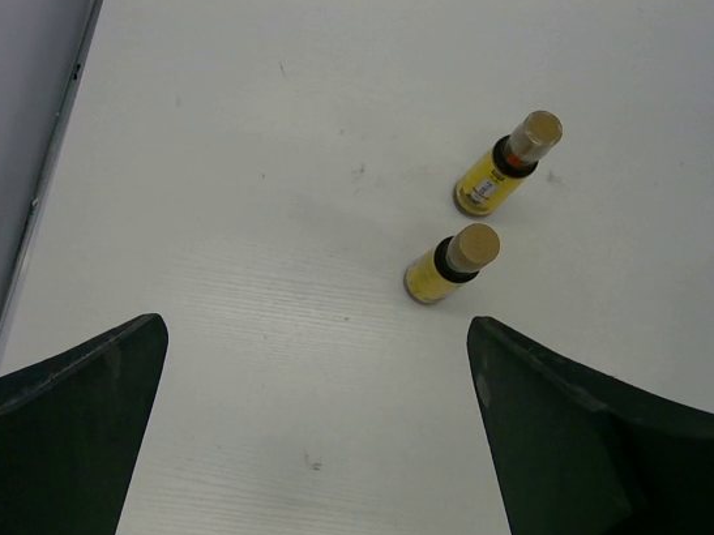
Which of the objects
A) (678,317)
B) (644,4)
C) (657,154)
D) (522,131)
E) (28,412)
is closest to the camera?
(28,412)

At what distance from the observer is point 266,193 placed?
0.481 meters

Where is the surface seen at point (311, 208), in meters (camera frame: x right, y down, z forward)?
(-0.043, -0.056, 0.482)

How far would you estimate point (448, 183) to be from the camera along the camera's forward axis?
19.76 inches

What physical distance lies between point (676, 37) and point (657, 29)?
0.023m

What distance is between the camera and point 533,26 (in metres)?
0.550

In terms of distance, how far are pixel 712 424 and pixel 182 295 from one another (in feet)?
1.421

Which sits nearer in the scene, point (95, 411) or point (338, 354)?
point (95, 411)

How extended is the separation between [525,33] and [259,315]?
40.7 cm

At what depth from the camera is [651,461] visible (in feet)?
0.215

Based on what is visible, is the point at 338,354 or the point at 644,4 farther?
the point at 644,4

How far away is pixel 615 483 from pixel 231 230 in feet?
1.409

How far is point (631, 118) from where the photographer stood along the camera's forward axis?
1.766 feet

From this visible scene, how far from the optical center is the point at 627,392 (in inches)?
3.55

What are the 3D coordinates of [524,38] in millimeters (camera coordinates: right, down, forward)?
(177, -244, 546)

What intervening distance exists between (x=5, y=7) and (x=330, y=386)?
1.412 ft

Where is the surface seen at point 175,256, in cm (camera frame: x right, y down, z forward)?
(-16.6, -1.0, 46.0)

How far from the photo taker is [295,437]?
0.437 meters

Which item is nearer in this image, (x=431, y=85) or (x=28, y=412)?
(x=28, y=412)

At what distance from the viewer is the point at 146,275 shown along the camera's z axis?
0.453 meters

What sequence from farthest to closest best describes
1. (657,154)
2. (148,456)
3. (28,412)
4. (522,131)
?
(657,154)
(148,456)
(522,131)
(28,412)

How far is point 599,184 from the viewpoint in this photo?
0.518 meters

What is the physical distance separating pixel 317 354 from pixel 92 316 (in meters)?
0.203
